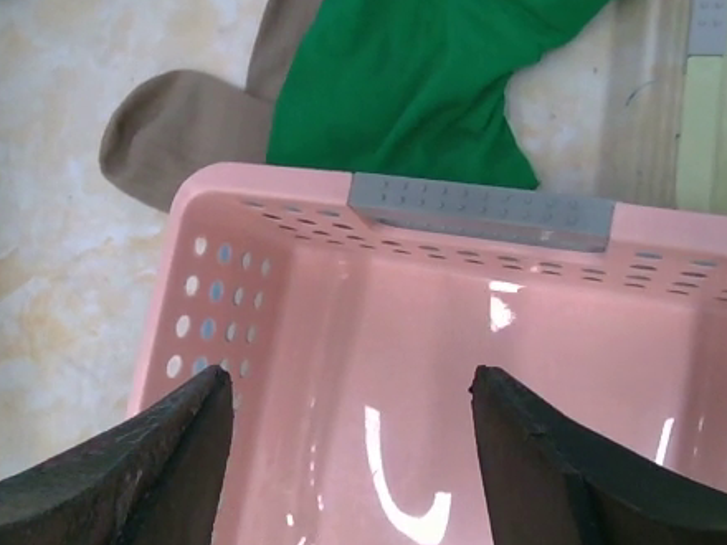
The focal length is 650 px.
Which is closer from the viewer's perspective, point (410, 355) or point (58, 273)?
point (410, 355)

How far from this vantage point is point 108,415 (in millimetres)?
363

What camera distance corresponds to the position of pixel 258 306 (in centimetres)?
28.0

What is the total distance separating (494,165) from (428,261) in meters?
0.07

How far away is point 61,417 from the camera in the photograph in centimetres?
37.4

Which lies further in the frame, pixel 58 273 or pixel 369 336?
pixel 58 273

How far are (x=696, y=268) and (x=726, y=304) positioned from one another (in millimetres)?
51

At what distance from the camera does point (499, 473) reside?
0.12 meters

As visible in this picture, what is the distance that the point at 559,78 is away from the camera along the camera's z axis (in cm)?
30.9

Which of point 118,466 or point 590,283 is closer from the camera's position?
point 118,466

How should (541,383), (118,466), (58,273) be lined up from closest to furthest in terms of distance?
(118,466) → (541,383) → (58,273)

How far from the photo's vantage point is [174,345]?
0.23 metres

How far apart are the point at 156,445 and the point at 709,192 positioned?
18.4 cm

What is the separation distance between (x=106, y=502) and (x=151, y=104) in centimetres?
32.7

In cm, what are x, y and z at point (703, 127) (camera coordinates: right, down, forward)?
(10.9, -4.7, 20.7)

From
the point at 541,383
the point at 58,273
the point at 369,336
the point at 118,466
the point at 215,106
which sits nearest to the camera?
the point at 118,466

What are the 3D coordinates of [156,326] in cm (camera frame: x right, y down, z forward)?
(-7.1, 1.8, 22.1)

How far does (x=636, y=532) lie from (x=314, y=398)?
0.765 feet

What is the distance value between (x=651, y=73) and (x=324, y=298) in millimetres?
181

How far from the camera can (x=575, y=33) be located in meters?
0.30

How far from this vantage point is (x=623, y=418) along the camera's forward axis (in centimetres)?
24.9

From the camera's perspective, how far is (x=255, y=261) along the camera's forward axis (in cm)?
27.1

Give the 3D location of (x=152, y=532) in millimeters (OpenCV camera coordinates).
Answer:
(-30, 37, 90)
